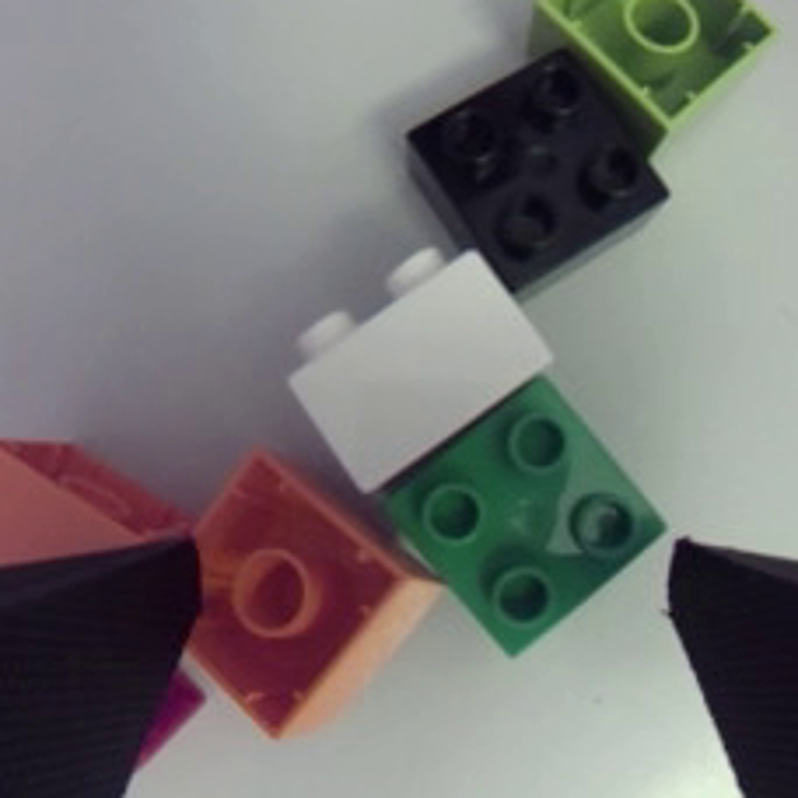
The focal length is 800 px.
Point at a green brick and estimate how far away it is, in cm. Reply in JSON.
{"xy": [530, 509], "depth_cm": 11.5}
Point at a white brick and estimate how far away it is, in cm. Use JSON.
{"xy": [421, 365], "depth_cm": 10.7}
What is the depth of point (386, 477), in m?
0.105
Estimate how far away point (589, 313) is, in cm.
14.0
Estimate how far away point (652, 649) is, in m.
0.133
